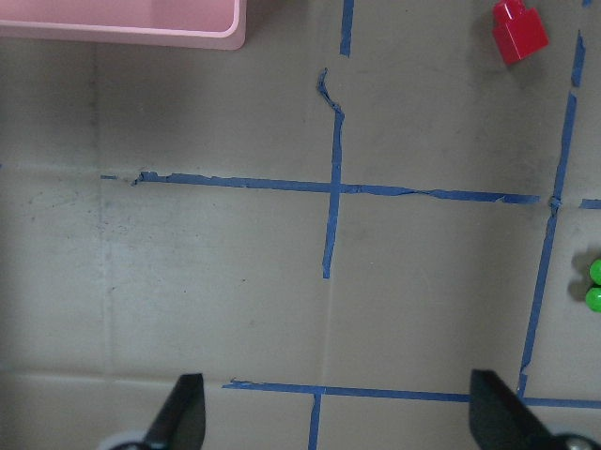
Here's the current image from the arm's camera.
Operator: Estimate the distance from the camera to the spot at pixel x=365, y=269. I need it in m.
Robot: Around 0.486 meters.
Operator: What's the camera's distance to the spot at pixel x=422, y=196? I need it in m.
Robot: Around 0.470 meters.
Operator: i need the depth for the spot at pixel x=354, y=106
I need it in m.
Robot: Around 0.451 meters.
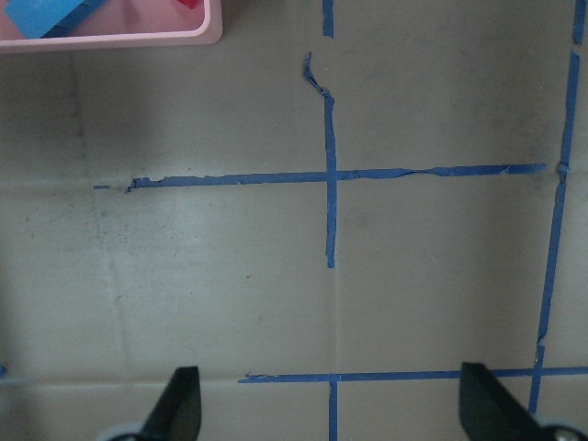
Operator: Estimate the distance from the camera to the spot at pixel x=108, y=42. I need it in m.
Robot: Around 0.347 meters.
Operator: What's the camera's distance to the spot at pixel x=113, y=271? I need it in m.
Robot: Around 0.476 meters.
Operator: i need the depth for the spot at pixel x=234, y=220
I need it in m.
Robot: Around 0.459 meters.
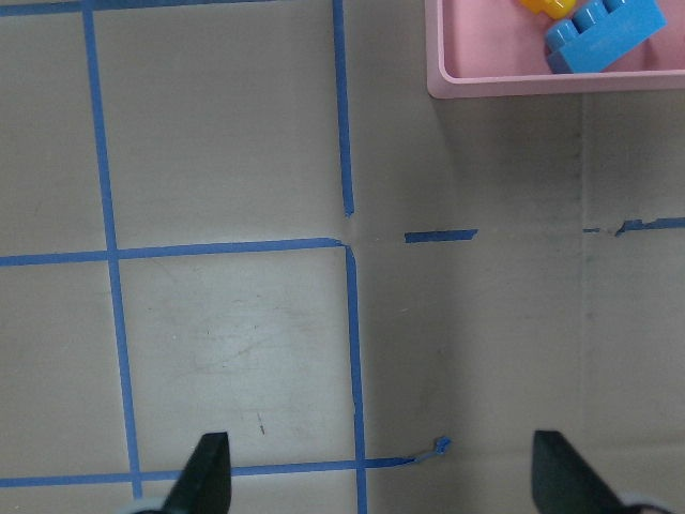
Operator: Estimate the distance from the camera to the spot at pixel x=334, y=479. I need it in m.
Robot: Around 0.533 meters.
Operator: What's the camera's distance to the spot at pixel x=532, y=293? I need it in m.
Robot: Around 0.512 meters.
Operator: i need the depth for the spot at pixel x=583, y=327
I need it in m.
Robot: Around 0.517 meters.
